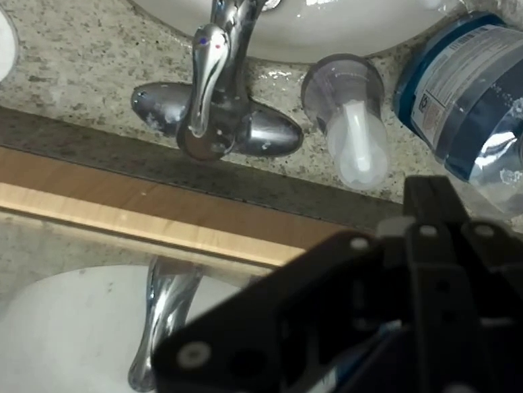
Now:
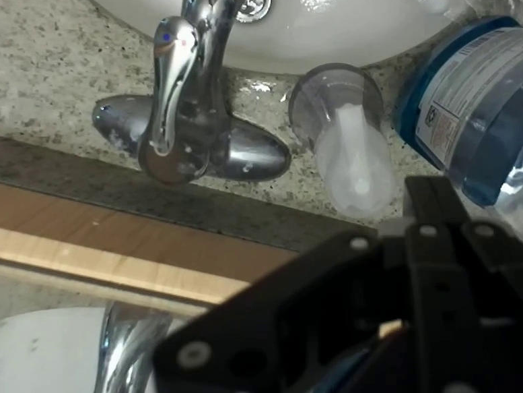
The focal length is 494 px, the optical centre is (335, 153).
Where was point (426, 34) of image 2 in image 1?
[422, 26]
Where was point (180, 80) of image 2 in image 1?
[212, 75]
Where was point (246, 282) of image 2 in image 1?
[269, 242]
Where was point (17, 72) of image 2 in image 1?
[66, 63]
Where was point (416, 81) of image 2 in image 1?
[413, 69]
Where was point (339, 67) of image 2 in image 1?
[346, 57]
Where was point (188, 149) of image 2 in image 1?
[219, 132]
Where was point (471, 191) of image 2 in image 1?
[451, 166]
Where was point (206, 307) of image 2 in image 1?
[237, 261]
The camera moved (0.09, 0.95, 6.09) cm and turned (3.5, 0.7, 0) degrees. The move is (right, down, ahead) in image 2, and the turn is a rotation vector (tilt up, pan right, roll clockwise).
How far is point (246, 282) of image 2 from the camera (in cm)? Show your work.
Same point in image 1: (269, 242)
Lens distortion: small
Corrected for the turn = (269, 242) rotated by (-3.5, -0.7, 0) degrees = (262, 274)
Disparity in x = 262 − 246 = 16 px
Pixels from centre = 262 − 335 = -73 px
Depth = (focal length × move right − pixels from centre × move ahead) / disparity = (494 × 0.09 − (-73) × 6.09) / 16 = (44.46 − (-444.57)) / 16 = 489.03 / 16 = 30.6 cm
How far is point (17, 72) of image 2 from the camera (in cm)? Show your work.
Same point in image 1: (66, 63)
Lens distortion: small
Corrected for the turn = (66, 63) rotated by (-3.5, -0.7, 0) degrees = (61, 93)
Disparity in x = 61 − 17 = 44 px
Pixels from centre = 61 − 335 = -274 px
Depth = (focal length × move right − pixels from centre × move ahead) / disparity = (494 × 0.09 − (-274) × 6.09) / 44 = (44.46 − (-1668.66)) / 44 = 1713.12 / 44 = 38.9 cm
